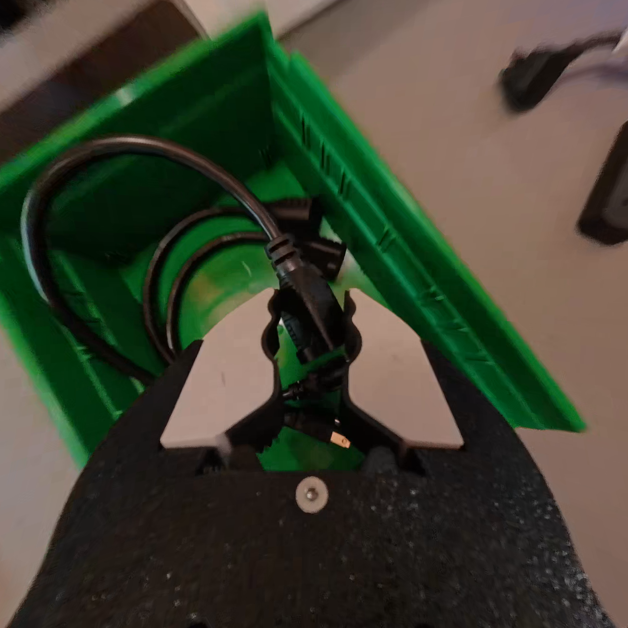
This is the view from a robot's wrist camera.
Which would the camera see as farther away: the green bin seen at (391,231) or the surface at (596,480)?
The surface at (596,480).
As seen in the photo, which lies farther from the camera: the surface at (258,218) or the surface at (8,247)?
The surface at (8,247).
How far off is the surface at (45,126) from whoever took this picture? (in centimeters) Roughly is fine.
26 cm.
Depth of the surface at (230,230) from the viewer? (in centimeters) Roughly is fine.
24 cm.
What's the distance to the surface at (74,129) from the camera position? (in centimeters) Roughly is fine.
15 cm.
